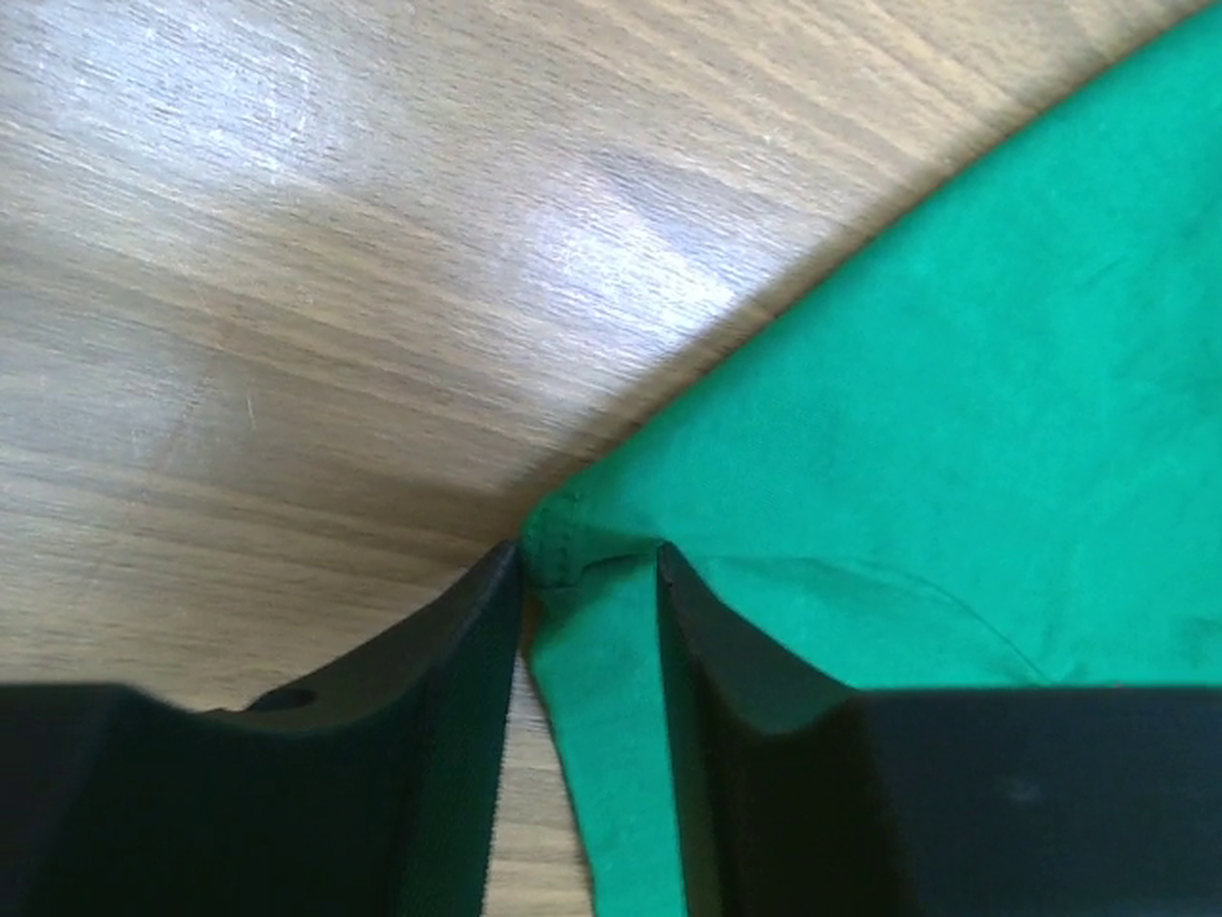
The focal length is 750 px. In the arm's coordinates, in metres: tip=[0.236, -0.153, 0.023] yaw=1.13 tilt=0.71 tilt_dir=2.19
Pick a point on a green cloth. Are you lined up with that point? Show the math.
Green cloth: at (948, 478)
Where the gripper would land, going straight down: (573, 550)
Error right in the picture ~ 0.099 m
Error up in the picture ~ 0.005 m
Picture right, in the arm's axes = (cos(yaw), sin(yaw)) = (cos(1.13), sin(1.13)) = (0.427, 0.904)
Picture up, in the arm's axes = (-sin(yaw), cos(yaw)) = (-0.904, 0.427)
Move = error right * picture right + error up * picture up = 0.099 * (0.427, 0.904) + 0.005 * (-0.904, 0.427) = (0.038, 0.092) m
Target = tip + move = (0.236, -0.153) + (0.038, 0.092) = (0.274, -0.061) m
Length of the move = sqrt(0.038**2 + 0.092**2) = 0.100 m
Lined up (within 0.02 m)? 0.100 >= 0.02, so no
